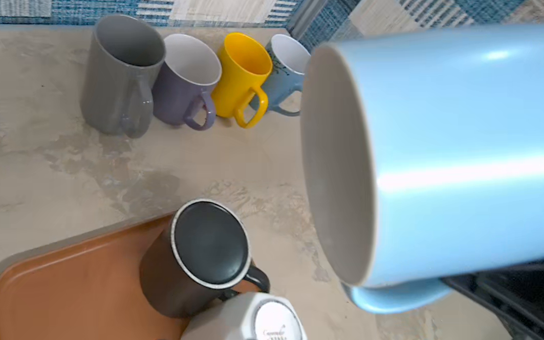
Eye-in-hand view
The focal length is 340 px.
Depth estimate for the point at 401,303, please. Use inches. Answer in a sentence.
Measured from the camera, the point at 401,303 is 6.8 in away.

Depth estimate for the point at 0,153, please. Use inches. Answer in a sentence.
Measured from the camera, the point at 0,153 is 12.6 in away.

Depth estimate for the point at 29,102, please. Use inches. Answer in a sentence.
Measured from the camera, the point at 29,102 is 14.5 in away.

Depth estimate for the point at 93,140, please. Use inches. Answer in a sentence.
Measured from the camera, the point at 93,140 is 15.5 in away.

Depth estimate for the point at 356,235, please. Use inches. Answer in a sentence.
Measured from the camera, the point at 356,235 is 4.5 in away.

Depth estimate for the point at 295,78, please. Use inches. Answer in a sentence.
Measured from the camera, the point at 295,78 is 21.1 in away.

